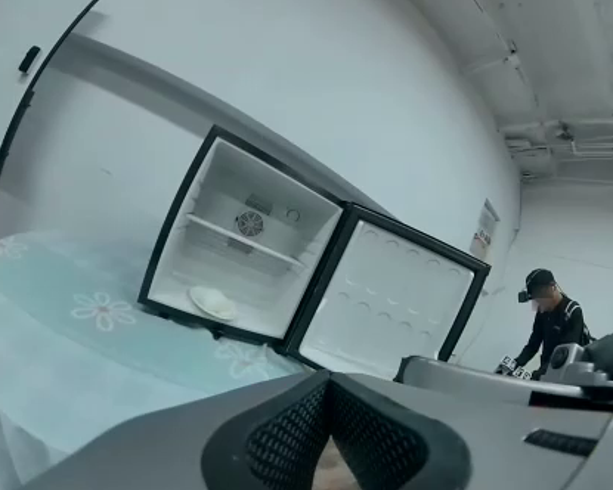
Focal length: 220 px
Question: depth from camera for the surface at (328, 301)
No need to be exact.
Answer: Approximately 22 inches

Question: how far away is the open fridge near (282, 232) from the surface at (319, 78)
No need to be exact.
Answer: Approximately 34 inches

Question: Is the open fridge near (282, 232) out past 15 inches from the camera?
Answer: Yes

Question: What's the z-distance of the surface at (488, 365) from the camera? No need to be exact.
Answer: Approximately 63 inches

